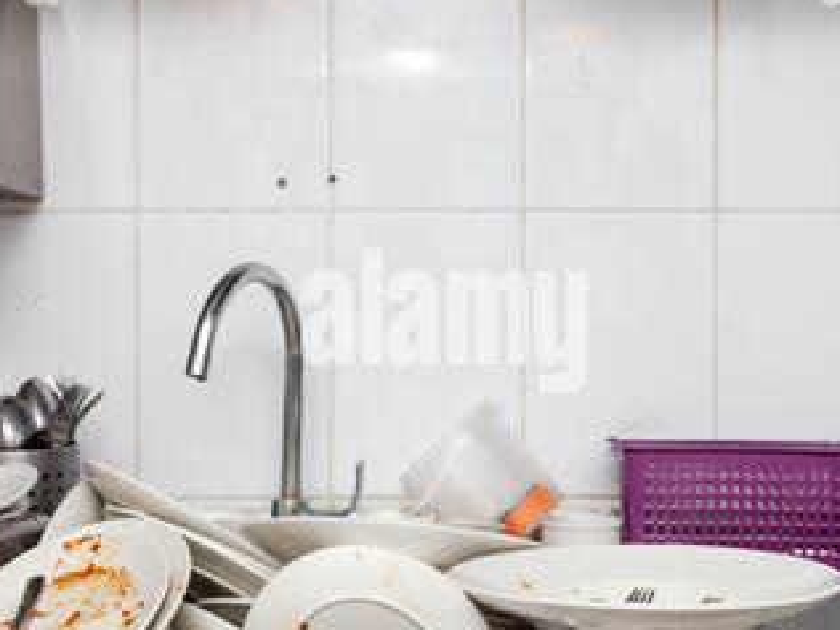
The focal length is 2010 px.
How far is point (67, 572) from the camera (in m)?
1.58
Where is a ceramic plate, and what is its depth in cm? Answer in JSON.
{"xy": [673, 578], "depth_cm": 164.5}
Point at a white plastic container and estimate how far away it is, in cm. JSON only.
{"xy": [482, 477], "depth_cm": 182.5}
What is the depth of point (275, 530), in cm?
164.1
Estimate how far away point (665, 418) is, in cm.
196.2
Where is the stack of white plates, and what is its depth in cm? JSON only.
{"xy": [67, 618], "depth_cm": 153.9}
